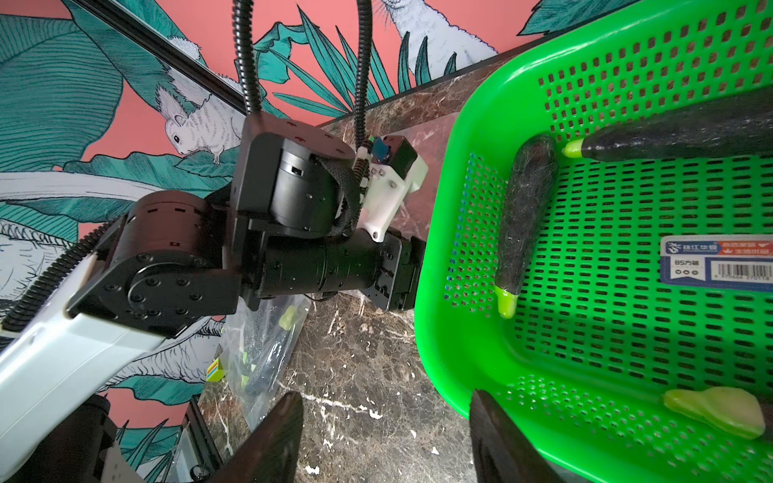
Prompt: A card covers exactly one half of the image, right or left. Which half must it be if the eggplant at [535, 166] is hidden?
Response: Right.

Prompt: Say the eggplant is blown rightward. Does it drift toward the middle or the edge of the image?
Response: The edge.

